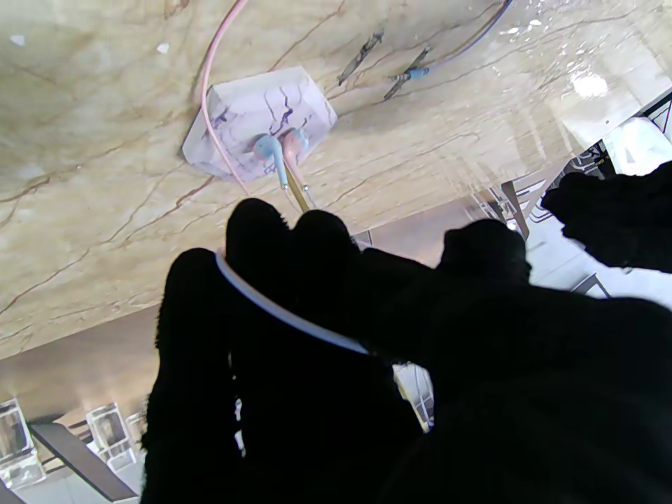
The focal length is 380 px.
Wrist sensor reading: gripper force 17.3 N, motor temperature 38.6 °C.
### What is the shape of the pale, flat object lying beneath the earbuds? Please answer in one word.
Hexagonal

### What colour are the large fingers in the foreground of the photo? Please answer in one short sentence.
The large fingers in the foreground are black.

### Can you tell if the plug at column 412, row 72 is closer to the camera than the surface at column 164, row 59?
No

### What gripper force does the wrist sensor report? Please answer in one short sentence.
The wrist sensor reports a gripper force of 17.3 N.

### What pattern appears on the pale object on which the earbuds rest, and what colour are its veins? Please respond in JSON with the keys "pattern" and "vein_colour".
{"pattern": "marble", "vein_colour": "purple"}

